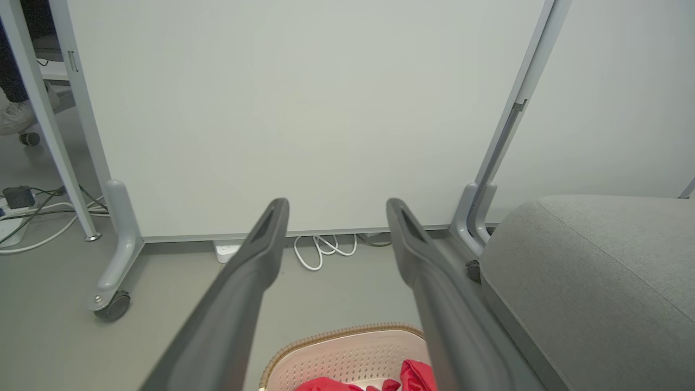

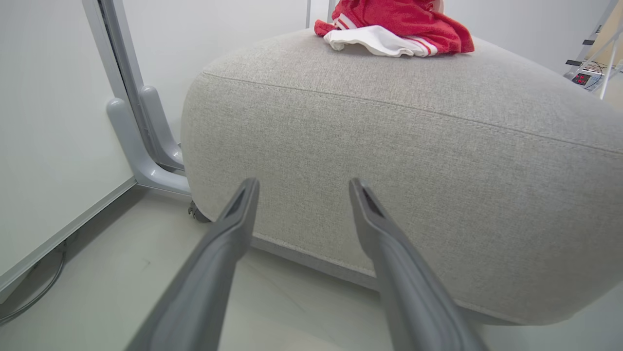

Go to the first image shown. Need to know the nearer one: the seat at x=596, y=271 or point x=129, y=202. the seat at x=596, y=271
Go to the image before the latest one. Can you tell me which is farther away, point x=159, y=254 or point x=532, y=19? point x=159, y=254
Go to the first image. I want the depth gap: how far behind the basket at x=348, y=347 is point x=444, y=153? 28.7 cm
